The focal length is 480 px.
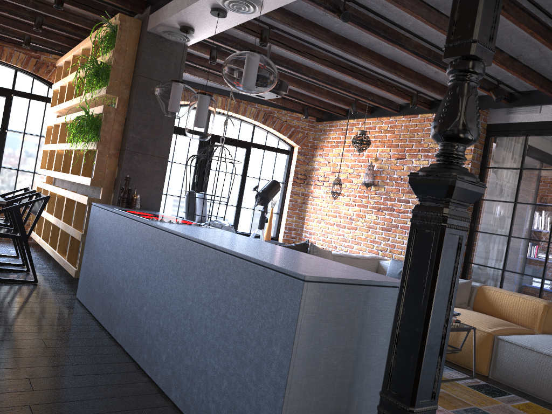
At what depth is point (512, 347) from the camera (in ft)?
12.3

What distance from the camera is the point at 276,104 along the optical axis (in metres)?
7.64

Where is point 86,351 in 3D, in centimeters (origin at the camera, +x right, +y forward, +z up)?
(-116, 293, -86)

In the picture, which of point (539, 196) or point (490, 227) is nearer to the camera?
point (539, 196)

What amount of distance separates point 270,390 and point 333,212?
220 inches

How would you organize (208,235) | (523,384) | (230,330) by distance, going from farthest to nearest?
(523,384), (208,235), (230,330)

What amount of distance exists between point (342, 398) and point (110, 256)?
2229mm

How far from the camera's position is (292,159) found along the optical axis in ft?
26.3

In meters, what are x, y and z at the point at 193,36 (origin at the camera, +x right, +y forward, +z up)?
(-0.72, 4.17, 1.51)

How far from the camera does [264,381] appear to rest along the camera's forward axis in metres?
1.81

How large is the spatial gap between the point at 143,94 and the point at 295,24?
57.7 inches

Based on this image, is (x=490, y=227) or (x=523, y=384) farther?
(x=490, y=227)

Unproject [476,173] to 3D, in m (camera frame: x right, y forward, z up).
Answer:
(2.34, 5.58, 0.42)

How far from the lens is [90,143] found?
14.5 ft

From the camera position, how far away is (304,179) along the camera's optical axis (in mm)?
7896

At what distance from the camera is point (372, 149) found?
22.3ft

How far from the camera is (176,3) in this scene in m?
3.74

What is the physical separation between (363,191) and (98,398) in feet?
16.8

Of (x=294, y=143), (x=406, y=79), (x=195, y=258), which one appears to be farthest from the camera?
(x=294, y=143)

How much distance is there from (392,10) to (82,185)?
3.68 meters

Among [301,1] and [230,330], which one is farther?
[301,1]

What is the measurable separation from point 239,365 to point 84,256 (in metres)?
2.57

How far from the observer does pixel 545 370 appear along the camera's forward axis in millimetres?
3506
